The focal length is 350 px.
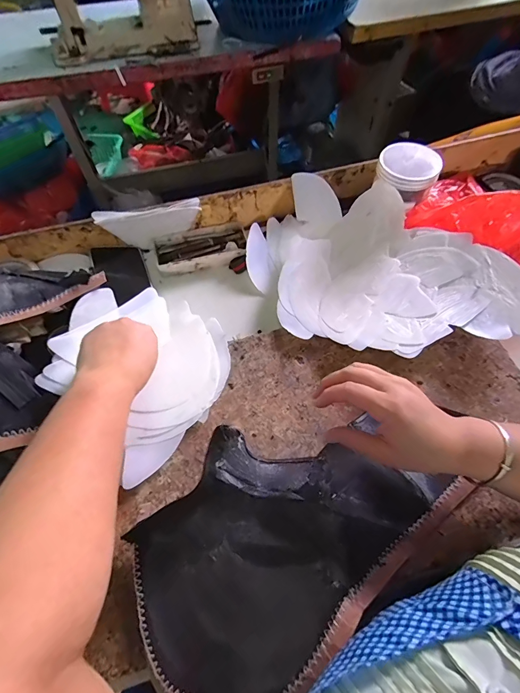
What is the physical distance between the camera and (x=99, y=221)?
0.520m

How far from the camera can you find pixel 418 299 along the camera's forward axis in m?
0.458

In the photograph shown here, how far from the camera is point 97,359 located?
32.7 centimetres

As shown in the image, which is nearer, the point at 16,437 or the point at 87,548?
the point at 87,548

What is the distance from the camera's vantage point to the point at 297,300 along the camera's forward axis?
48.2 centimetres

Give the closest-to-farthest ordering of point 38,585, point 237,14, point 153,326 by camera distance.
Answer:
point 38,585 < point 153,326 < point 237,14

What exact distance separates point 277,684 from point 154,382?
0.992 ft

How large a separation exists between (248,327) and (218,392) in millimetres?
128

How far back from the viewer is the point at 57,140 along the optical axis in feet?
4.886

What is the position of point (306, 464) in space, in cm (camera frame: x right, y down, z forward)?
(4.9, 12.5, 37.3)

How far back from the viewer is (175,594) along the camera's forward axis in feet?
1.023

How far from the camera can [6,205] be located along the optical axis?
1.416 meters

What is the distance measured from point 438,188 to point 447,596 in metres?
0.569

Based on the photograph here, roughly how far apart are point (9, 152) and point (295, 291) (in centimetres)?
154.5

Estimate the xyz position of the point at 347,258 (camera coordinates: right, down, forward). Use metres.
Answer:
(0.129, -0.130, 0.520)

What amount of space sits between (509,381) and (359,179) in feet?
1.263

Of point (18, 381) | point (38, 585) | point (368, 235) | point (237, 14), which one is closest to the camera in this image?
point (38, 585)

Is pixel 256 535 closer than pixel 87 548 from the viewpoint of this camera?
No

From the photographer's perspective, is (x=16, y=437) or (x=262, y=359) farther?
(x=262, y=359)

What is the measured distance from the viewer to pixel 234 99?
5.195 feet

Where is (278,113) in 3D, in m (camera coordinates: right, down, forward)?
(0.082, -1.011, 1.526)

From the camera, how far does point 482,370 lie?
434mm

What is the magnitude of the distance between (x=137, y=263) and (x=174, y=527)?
40.1cm
